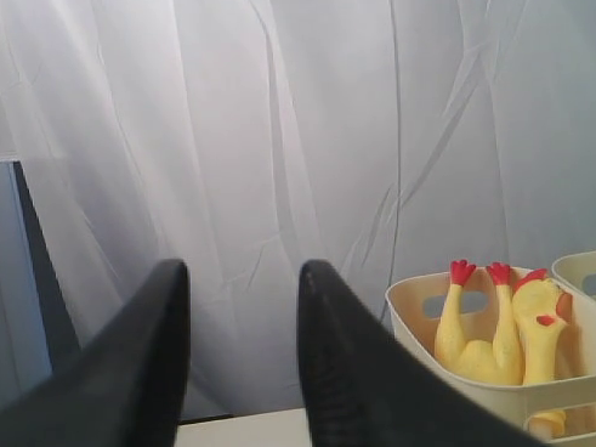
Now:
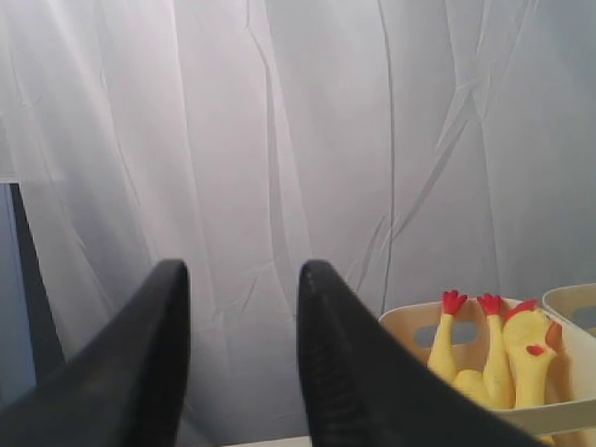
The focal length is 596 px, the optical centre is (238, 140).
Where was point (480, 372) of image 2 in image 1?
[489, 342]
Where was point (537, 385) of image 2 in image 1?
[547, 356]
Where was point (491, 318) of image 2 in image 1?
[500, 288]
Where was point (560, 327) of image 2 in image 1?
[570, 296]
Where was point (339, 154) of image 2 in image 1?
[343, 125]
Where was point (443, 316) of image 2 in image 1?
[451, 286]
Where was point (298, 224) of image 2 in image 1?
[303, 196]
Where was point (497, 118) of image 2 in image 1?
[506, 82]
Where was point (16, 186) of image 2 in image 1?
[18, 164]
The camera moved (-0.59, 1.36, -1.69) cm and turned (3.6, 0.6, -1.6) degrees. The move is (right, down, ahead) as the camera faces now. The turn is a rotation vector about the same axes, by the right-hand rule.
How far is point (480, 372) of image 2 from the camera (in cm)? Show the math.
In image 1: (489, 342)
Lens distortion: small
Corrected for the turn = (489, 342) rotated by (-3.6, -0.6, 1.6) degrees = (481, 391)
Parallax in y = 391 − 372 = 19 px
Pixels from centre = 391 − 140 = 251 px
Depth = (focal length × move down − pixels from centre × move ahead) ÷ parallax = (596 × 1.36 − 251 × (-1.69)) ÷ 19 = (810.56 − (-424.19)) ÷ 19 = 1234.75 ÷ 19 = 65.0 cm
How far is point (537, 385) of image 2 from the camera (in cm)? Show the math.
In image 1: (547, 356)
Lens distortion: small
Corrected for the turn = (547, 356) rotated by (-3.6, -0.6, 1.6) degrees = (540, 407)
Parallax in y = 407 − 385 = 22 px
Pixels from centre = 407 − 140 = 267 px
Depth = (focal length × move down − pixels from centre × move ahead) ÷ parallax = (596 × 1.36 − 267 × (-1.69)) ÷ 22 = (810.56 − (-451.23)) ÷ 22 = 1261.79 ÷ 22 = 57.4 cm
